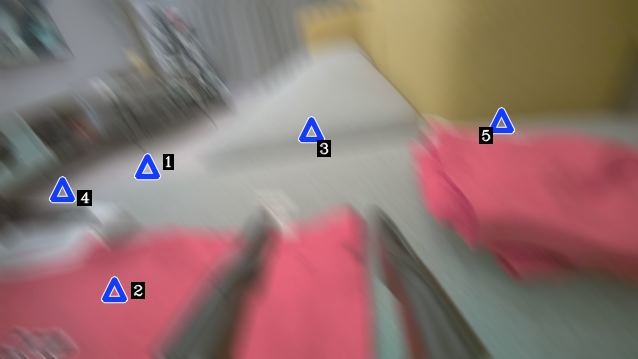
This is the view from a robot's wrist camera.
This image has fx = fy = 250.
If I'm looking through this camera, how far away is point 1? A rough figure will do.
1.68 m.
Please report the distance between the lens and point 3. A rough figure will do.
0.57 m.
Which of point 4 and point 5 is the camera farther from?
Point 4.
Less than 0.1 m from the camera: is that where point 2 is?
No.
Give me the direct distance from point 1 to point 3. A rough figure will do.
1.60 m.
